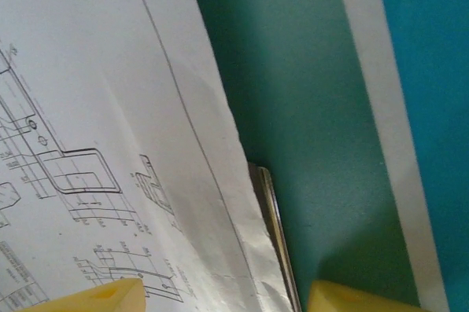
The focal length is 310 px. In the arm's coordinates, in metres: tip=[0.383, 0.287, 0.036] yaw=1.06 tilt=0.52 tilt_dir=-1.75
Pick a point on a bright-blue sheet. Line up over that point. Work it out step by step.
Bright-blue sheet: pixel (440, 96)
Where the gripper would land: (229, 287)
Offset right in the picture ≈ 0.035 m
Offset up in the picture ≈ 0.063 m
Picture right, in the arm's axes = (cos(yaw), sin(yaw)) = (cos(1.06), sin(1.06)) = (0.489, 0.872)
Picture up, in the arm's axes = (-sin(yaw), cos(yaw)) = (-0.872, 0.489)
Move = offset right × picture right + offset up × picture up = 0.035 × (0.489, 0.872) + 0.063 × (-0.872, 0.489) = (-0.038, 0.061) m
New position = tip + move = (0.383, 0.287) + (-0.038, 0.061) = (0.345, 0.348) m
Distance to move = √((-0.038)² + 0.061²) = 0.072 m
Already lined up (within 0.02 m)? 0.072 ≥ 0.02, so no
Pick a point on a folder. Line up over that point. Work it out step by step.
Folder: pixel (302, 88)
Where the gripper would land: (229, 287)
Offset right in the picture ≈ 0.011 m
Offset up in the picture ≈ 0.060 m
Picture right, in the arm's axes = (cos(yaw), sin(yaw)) = (cos(1.06), sin(1.06)) = (0.489, 0.872)
Picture up, in the arm's axes = (-sin(yaw), cos(yaw)) = (-0.872, 0.489)
Move = offset right × picture right + offset up × picture up = 0.011 × (0.489, 0.872) + 0.060 × (-0.872, 0.489) = (-0.047, 0.039) m
New position = tip + move = (0.383, 0.287) + (-0.047, 0.039) = (0.336, 0.326) m
Distance to move = √((-0.047)² + 0.039²) = 0.061 m
Already lined up (within 0.02 m)? 0.061 ≥ 0.02, so no
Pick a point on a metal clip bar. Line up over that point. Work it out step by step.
Metal clip bar: pixel (275, 222)
Where the gripper would land: (229, 287)
Offset right in the picture ≈ 0.010 m
Offset up in the picture ≈ 0.025 m
Picture right, in the arm's axes = (cos(yaw), sin(yaw)) = (cos(1.06), sin(1.06)) = (0.489, 0.872)
Picture up, in the arm's axes = (-sin(yaw), cos(yaw)) = (-0.872, 0.489)
Move = offset right × picture right + offset up × picture up = 0.010 × (0.489, 0.872) + 0.025 × (-0.872, 0.489) = (-0.017, 0.021) m
New position = tip + move = (0.383, 0.287) + (-0.017, 0.021) = (0.366, 0.308) m
Distance to move = √((-0.017)² + 0.021²) = 0.027 m
Already lined up (within 0.02 m)? 0.027 ≥ 0.02, so no
